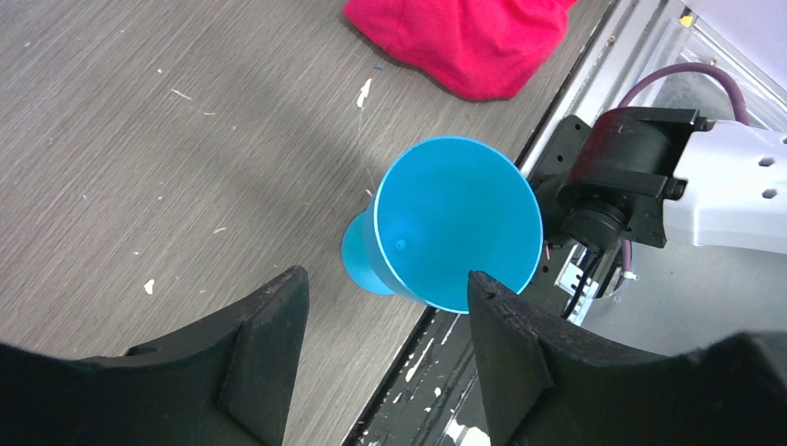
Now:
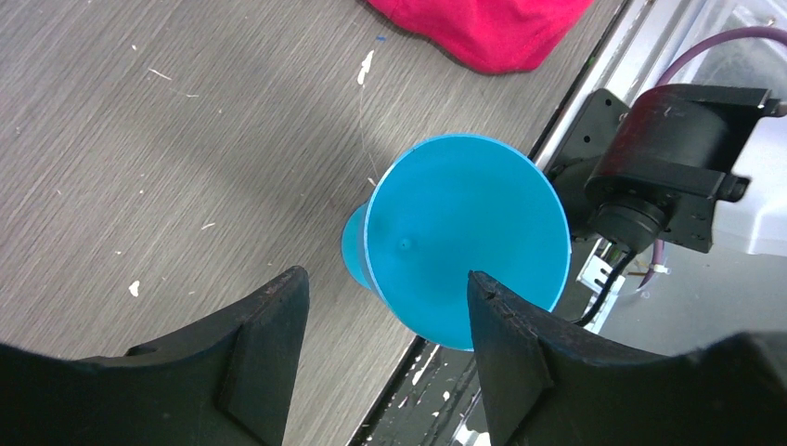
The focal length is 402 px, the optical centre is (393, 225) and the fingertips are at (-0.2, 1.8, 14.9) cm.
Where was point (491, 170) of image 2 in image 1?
[477, 170]
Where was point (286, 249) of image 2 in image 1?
[290, 252]
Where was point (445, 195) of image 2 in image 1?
[438, 195]
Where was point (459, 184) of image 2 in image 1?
[450, 184]
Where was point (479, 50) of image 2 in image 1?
[464, 80]
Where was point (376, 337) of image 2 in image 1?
[372, 335]
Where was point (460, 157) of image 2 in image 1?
[451, 159]
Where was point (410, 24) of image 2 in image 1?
[404, 56]
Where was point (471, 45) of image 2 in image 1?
[457, 75]
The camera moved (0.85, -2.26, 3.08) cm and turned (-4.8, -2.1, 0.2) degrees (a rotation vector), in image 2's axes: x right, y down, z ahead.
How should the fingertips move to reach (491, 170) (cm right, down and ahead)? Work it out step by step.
In image 1: (477, 170)
Lens distortion: small
Corrected for the turn = (477, 170) rotated by (4.8, 2.1, -0.2) degrees = (494, 134)
Parallax in y = 134 - 170 = -36 px
Pixels from centre = 134 - 225 = -91 px
Depth = (focal length * move down - pixels from centre * move ahead) / parallax = (402 * (-2.26) - (-91) * 3.08) / (-36) = (-908.52 - (-280.28)) / (-36) = -628.24 / (-36) = 17.5 cm
Right of the camera = (x - centre x) * depth / focal length = (491 - 393) * 17.5 / 402 = 4.3 cm
Down from the camera = (y - centre y) * depth / focal length = (170 - 225) * 17.5 / 402 = -2.4 cm
From the fingertips = (right, down, depth) - fingertips = (4.3, -2.4, 17.5) - (-0.2, 1.8, 14.9) = (4.5, -4.2, 2.6) cm
Would closing now pinch that exact spot? no
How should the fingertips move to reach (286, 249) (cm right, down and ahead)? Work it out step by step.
In image 1: (290, 252)
Lens distortion: small
Corrected for the turn = (290, 252) rotated by (4.8, 2.1, -0.2) degrees = (306, 219)
Parallax in y = 219 - 249 = -30 px
Pixels from centre = 219 - 225 = -6 px
Depth = (focal length * move down - pixels from centre * move ahead) / parallax = (402 * (-2.26) - (-6) * 3.08) / (-30) = (-908.52 - (-18.48)) / (-30) = -890.04 / (-30) = 29.7 cm
Right of the camera = (x - centre x) * depth / focal length = (286 - 393) * 29.7 / 402 = -7.9 cm
Down from the camera = (y - centre y) * depth / focal length = (249 - 225) * 29.7 / 402 = 1.8 cm
From the fingertips = (right, down, depth) - fingertips = (-7.9, 1.8, 29.7) - (-0.2, 1.8, 14.9) = (-7.7, 0.0, 14.8) cm
Would closing now pinch that exact spot? no
